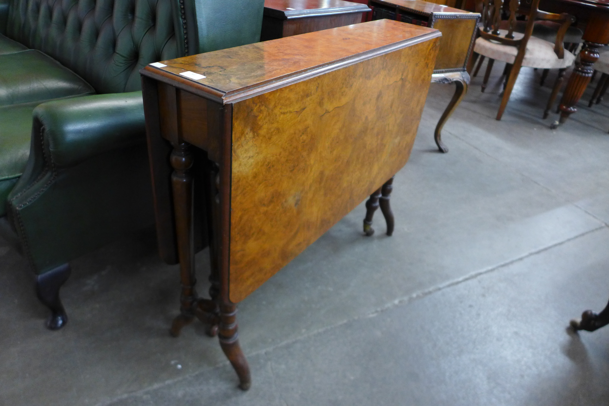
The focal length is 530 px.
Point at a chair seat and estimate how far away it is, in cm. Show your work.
Position in the image: (531, 56)
Edge pixels: (475, 45), (573, 60)
Size in the image = √((573 - 475)² + (60 - 45)²) = 99 px
Real size ≈ 49.1 cm
Distance = focal length · real size / size in the image = 530 · 49.1 / 99 = 262.9 cm
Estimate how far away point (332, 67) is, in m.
1.001
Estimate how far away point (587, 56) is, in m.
2.544
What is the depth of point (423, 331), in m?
1.399
